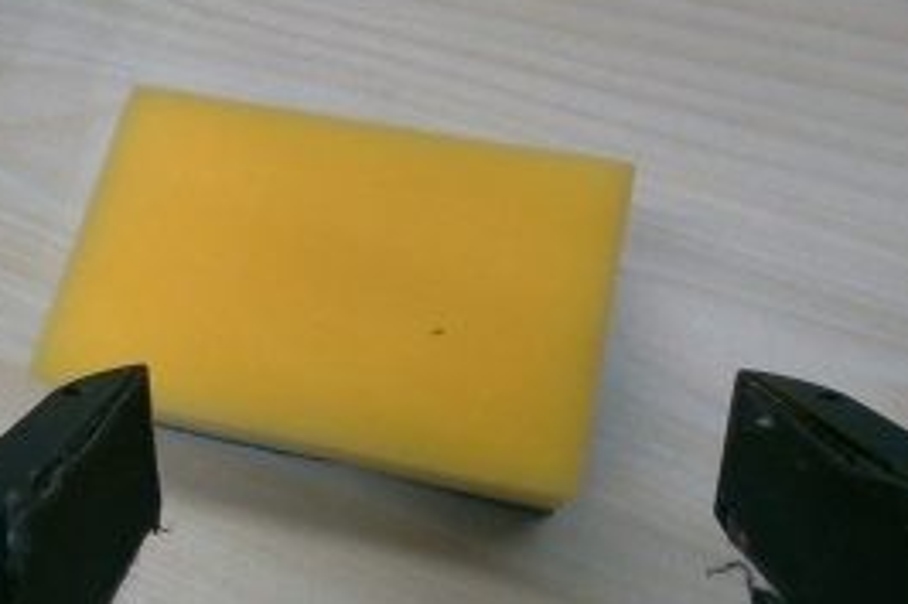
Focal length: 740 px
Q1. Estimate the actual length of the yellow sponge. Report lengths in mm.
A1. 107

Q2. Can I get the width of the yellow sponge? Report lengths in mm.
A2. 69

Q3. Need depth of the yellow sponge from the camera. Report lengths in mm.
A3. 146

